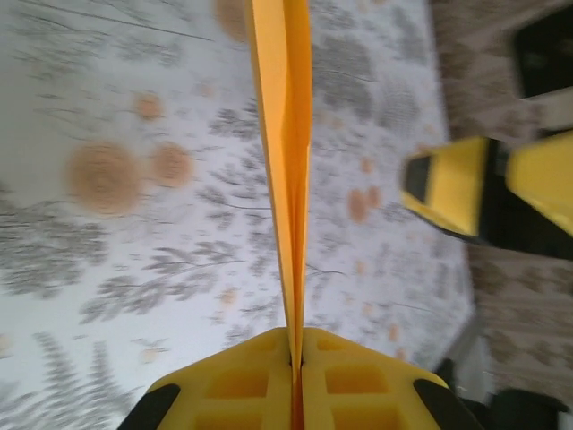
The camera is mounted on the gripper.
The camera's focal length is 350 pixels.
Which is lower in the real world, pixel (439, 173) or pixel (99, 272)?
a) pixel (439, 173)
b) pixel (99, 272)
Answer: b
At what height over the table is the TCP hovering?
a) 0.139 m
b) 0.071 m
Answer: a
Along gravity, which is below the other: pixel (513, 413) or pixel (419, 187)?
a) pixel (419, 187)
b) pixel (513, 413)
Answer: b
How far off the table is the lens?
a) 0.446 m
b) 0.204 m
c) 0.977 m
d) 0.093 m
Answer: b
